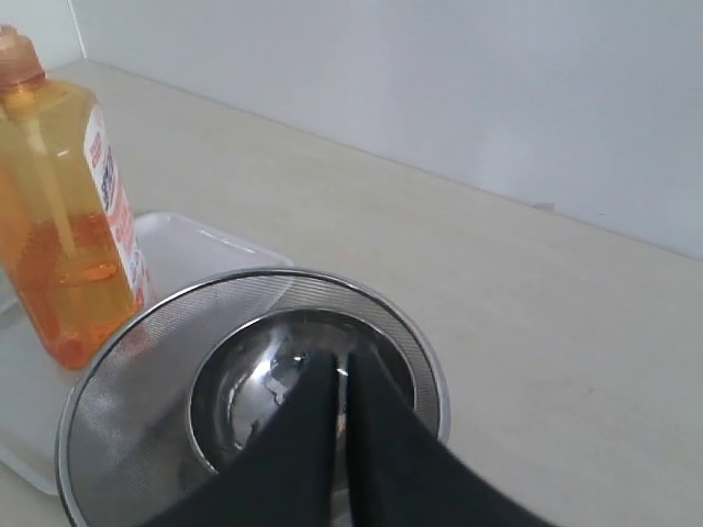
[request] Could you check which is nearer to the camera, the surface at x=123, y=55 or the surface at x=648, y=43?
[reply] the surface at x=648, y=43
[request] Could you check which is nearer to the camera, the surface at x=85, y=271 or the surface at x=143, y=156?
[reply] the surface at x=85, y=271
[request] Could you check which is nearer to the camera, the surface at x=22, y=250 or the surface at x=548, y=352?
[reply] the surface at x=22, y=250
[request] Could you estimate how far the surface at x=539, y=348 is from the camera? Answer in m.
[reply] 0.454 m
